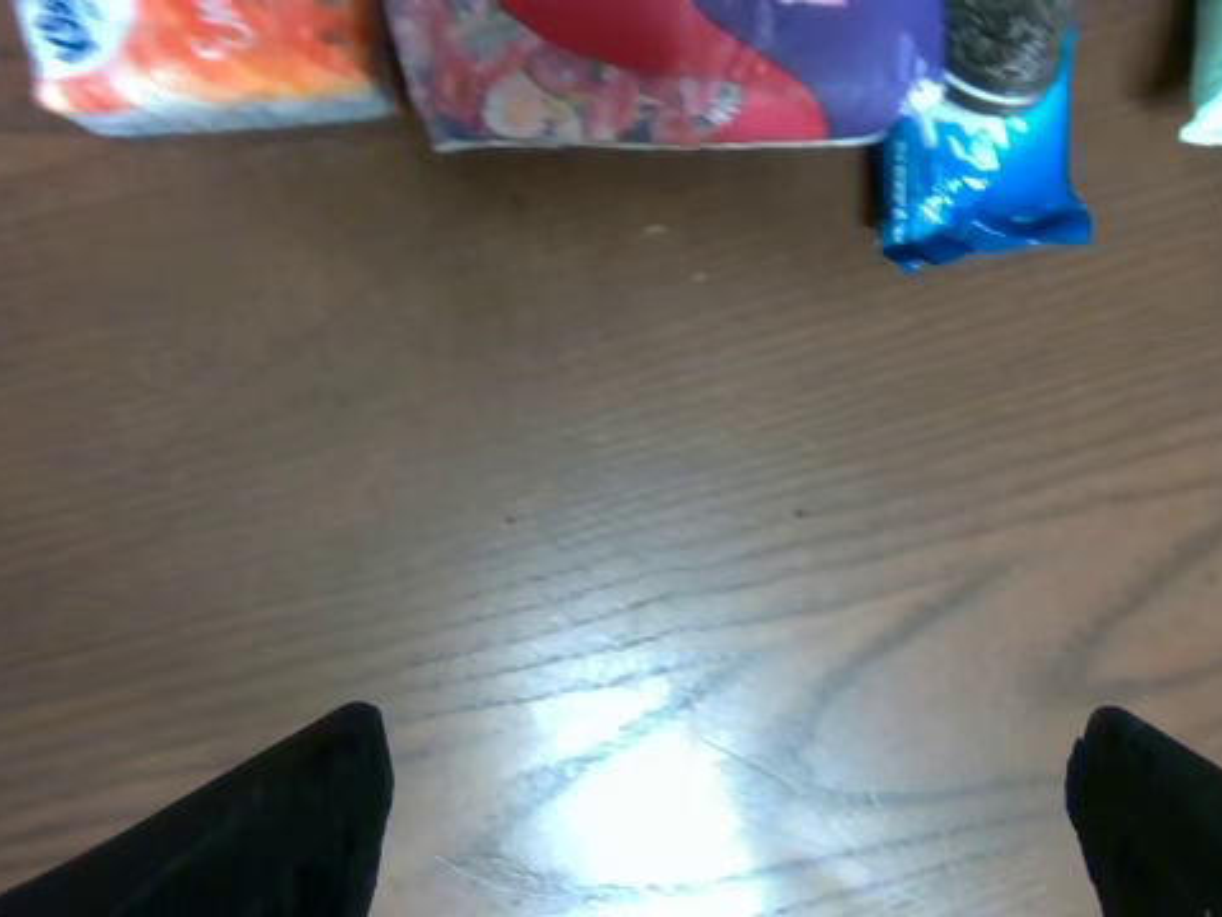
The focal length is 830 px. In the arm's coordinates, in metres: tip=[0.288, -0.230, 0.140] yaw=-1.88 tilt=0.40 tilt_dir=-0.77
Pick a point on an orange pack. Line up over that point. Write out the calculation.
Orange pack: pixel (146, 64)
Going straight down, the gripper lands at: (626, 523)
Error right in the picture ≈ -0.108 m
Error up in the picture ≈ 0.109 m
Picture right, in the arm's axes = (cos(yaw), sin(yaw)) = (cos(-1.88), sin(-1.88)) = (-0.304, -0.953)
Picture up, in the arm's axes = (-sin(yaw), cos(yaw)) = (0.953, -0.304)
Move = error right × picture right + error up × picture up = -0.108 × (-0.304, -0.953) + 0.109 × (0.953, -0.304) = (0.137, 0.070) m
Goal = tip + move = (0.288, -0.230) + (0.137, 0.070) = (0.425, -0.160) m
Distance to move = √(0.137² + 0.070²) = 0.154 m
Lined up to begin with (within 0.02 m)? 0.154 ≥ 0.02, so no
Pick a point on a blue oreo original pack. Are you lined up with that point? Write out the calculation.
Blue oreo original pack: pixel (983, 199)
Going straight down, the gripper lands at: (626, 523)
Error right in the picture ≈ 0.094 m
Error up in the picture ≈ 0.092 m
Picture right, in the arm's axes = (cos(yaw), sin(yaw)) = (cos(-1.88), sin(-1.88)) = (-0.304, -0.953)
Picture up, in the arm's axes = (-sin(yaw), cos(yaw)) = (0.953, -0.304)
Move = error right × picture right + error up × picture up = 0.094 × (-0.304, -0.953) + 0.092 × (0.953, -0.304) = (0.059, -0.118) m
Goal = tip + move = (0.288, -0.230) + (0.059, -0.118) = (0.347, -0.348) m
Distance to move = √(0.059² + (-0.118)²) = 0.132 m
Lined up (within 0.02 m)? 0.132 ≥ 0.02, so no
